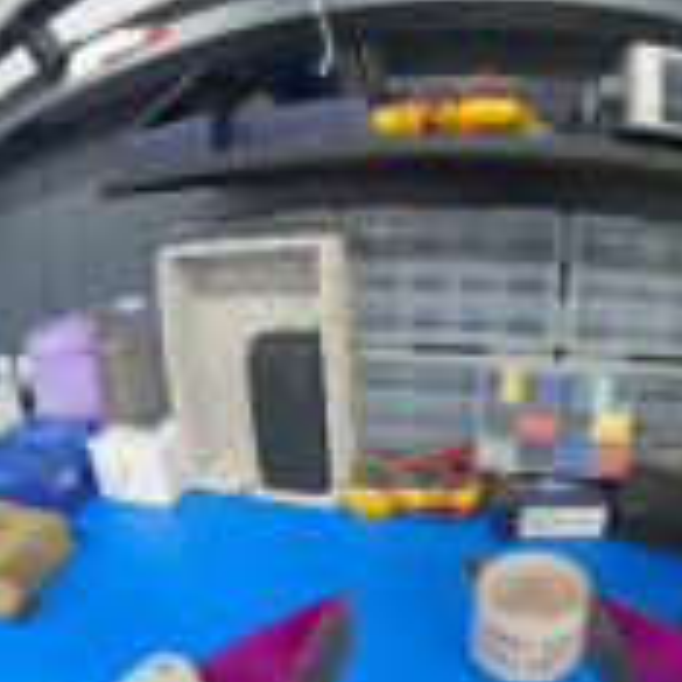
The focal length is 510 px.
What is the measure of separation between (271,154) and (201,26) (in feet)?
1.028

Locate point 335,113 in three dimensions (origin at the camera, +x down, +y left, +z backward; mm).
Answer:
(-280, 20, -587)

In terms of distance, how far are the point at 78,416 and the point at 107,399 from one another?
83 millimetres

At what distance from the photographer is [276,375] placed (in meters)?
0.633

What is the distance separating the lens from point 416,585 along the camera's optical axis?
490mm

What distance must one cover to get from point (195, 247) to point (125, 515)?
387 mm

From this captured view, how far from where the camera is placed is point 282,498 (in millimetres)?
681

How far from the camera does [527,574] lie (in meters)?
0.393

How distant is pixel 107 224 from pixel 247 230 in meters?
0.471

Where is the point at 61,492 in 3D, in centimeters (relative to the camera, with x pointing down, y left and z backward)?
(20.5, 43.9, -65.9)

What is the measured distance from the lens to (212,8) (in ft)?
2.579

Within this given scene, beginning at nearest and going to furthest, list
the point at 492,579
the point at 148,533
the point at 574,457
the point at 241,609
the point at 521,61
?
1. the point at 492,579
2. the point at 241,609
3. the point at 574,457
4. the point at 148,533
5. the point at 521,61

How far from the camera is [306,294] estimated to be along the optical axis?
2.218 feet

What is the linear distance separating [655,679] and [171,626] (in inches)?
19.57

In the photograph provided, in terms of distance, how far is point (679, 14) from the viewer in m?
0.405

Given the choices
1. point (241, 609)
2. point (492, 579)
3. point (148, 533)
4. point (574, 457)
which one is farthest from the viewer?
point (148, 533)

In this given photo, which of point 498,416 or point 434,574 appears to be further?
point 498,416

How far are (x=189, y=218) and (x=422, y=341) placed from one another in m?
0.525

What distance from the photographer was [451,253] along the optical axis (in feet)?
2.038

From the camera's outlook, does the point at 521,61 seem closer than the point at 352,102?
No

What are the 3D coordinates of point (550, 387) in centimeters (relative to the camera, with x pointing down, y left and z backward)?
(5.4, -25.2, -57.9)

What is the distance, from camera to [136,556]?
1.875 feet

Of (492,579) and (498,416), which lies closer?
(492,579)
